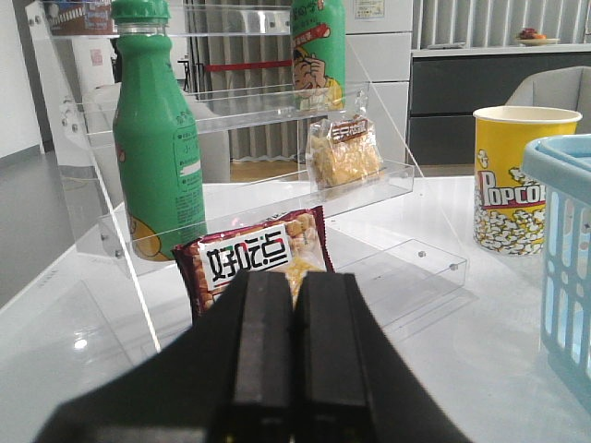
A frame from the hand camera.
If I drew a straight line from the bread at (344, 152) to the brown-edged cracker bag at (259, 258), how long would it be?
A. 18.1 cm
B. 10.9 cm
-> A. 18.1 cm
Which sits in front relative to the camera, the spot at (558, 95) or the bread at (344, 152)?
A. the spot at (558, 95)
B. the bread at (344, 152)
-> B. the bread at (344, 152)
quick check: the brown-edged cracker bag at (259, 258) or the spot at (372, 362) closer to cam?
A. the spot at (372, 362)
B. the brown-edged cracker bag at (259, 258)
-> A. the spot at (372, 362)
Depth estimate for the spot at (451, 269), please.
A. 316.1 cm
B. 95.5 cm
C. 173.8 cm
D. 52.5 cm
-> D. 52.5 cm
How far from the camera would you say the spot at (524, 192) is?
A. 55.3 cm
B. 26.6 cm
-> A. 55.3 cm
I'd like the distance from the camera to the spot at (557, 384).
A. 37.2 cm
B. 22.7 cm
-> A. 37.2 cm
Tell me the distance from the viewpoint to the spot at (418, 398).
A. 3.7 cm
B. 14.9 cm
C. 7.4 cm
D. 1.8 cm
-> C. 7.4 cm
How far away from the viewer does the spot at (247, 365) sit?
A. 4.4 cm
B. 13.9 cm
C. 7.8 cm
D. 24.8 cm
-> C. 7.8 cm
